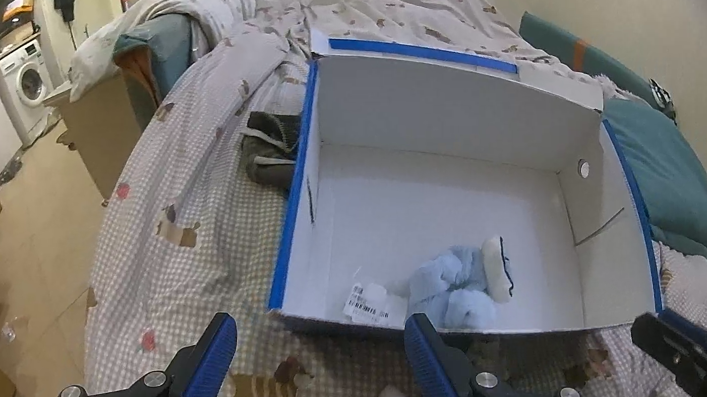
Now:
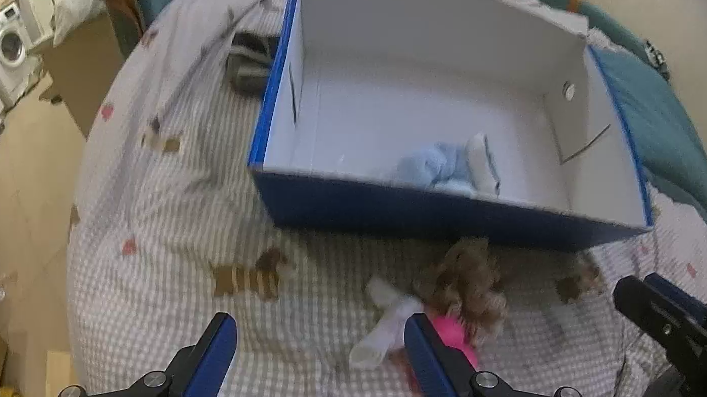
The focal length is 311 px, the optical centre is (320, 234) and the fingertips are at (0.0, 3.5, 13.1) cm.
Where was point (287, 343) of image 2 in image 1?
out of view
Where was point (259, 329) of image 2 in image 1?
out of view
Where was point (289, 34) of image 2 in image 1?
[307, 140]
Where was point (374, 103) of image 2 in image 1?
[390, 202]
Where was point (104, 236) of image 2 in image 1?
[123, 327]
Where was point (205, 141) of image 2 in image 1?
[222, 235]
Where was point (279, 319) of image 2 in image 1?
out of view
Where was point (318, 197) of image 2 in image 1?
[336, 329]
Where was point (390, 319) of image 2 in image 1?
out of view
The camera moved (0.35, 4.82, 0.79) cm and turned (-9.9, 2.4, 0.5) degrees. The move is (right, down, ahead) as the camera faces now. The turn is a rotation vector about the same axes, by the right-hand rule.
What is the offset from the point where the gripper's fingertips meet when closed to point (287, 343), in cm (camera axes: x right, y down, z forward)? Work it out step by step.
In image 1: out of view, so can't triangulate
Estimated depth: about 19.5 cm
Right of the camera: about -2.2 cm
Down from the camera: about 7.1 cm
Offset = (right, down, depth) - fingertips = (-2.2, 7.1, 19.5) - (0.0, 3.5, 13.1) = (-2.2, 3.6, 6.4) cm
Between the fingers? no
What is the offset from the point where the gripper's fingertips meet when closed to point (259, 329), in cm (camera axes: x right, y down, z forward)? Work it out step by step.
In image 1: out of view, so can't triangulate
Estimated depth: about 20.3 cm
Right of the camera: about -4.1 cm
Down from the camera: about 6.5 cm
Offset = (right, down, depth) - fingertips = (-4.1, 6.5, 20.3) - (0.0, 3.5, 13.1) = (-4.1, 3.0, 7.2) cm
Between the fingers? no
